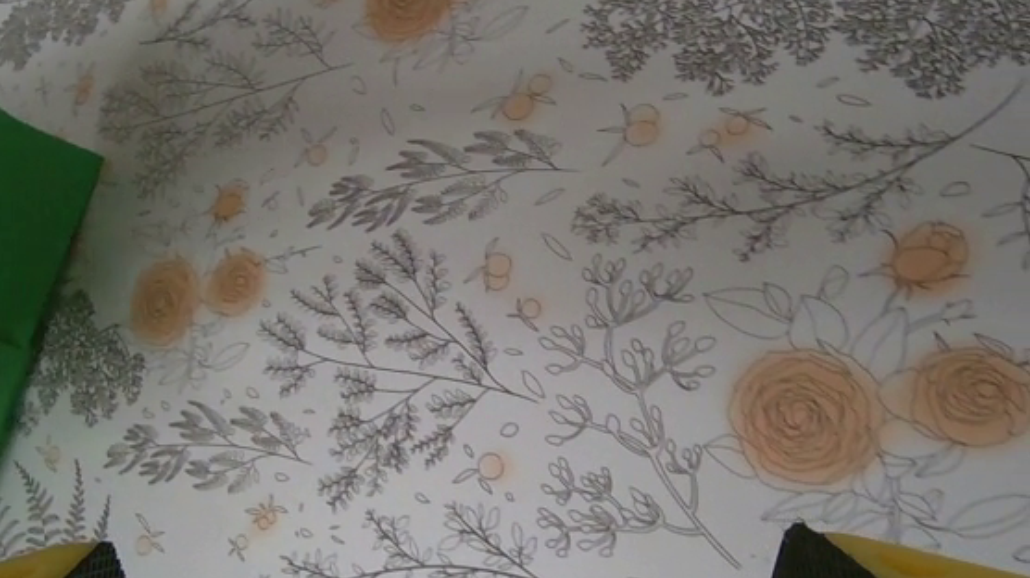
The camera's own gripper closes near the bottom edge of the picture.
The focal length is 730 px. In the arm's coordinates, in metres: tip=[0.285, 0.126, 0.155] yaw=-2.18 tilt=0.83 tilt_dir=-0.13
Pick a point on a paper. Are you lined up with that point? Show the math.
Paper: at (6, 249)
Going straight down, the gripper lands at: (661, 527)
Error right in the image ≈ -0.302 m
Error up in the image ≈ 0.131 m
Image right, in the arm's axes = (cos(yaw), sin(yaw)) = (cos(-2.18), sin(-2.18)) = (-0.572, -0.820)
Image up, in the arm's axes = (-sin(yaw), cos(yaw)) = (0.820, -0.572)
Move = error right · image right + error up · image up = -0.302 · (-0.572, -0.820) + 0.131 · (0.820, -0.572) = (0.280, 0.173) m
New position = tip + move = (0.285, 0.126) + (0.280, 0.173) = (0.565, 0.299) m
Length of the move = √(0.280² + 0.173²) = 0.329 m
Lined up (within 0.02 m)? 0.329 ≥ 0.02, so no
